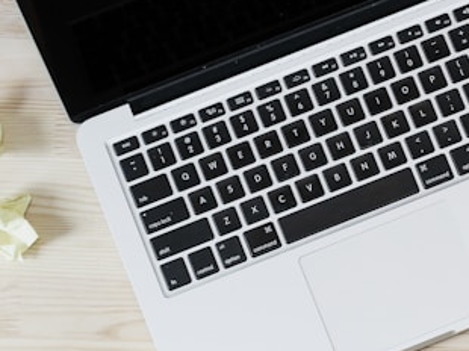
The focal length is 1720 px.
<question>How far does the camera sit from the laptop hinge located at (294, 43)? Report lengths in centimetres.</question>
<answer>114.2 cm.</answer>
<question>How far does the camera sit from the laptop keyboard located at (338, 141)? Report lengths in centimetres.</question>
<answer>112.7 cm.</answer>
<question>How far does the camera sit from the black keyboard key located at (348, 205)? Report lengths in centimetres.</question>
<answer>112.4 cm.</answer>
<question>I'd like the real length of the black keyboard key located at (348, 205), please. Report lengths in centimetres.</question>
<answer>9.4 cm.</answer>
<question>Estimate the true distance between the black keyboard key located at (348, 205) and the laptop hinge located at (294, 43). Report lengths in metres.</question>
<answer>0.115 m.</answer>
